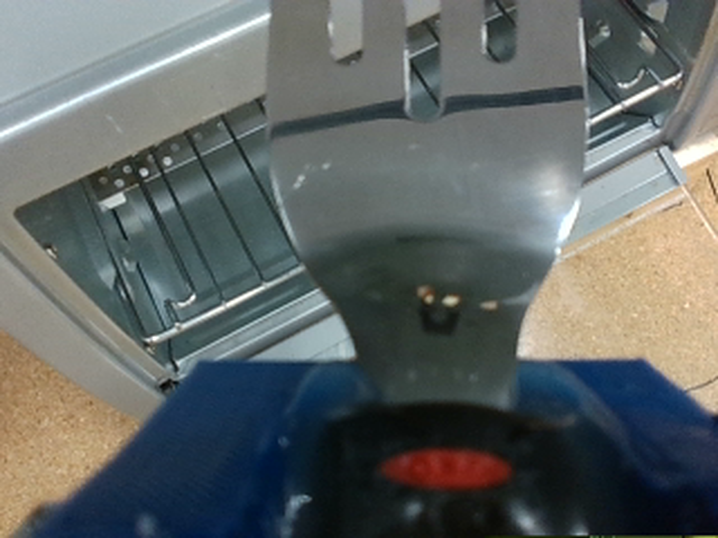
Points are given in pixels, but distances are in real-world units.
From the point at (656,142) to the point at (32,178) it is 11.9 inches.
The distance from the camera to the point at (32,178) is 7.9 inches.
Measured point to point, the point at (70,471) and the point at (77,424) are 1.0 inches apart.
The range from the camera to the point at (656,142) is 14.4 inches.
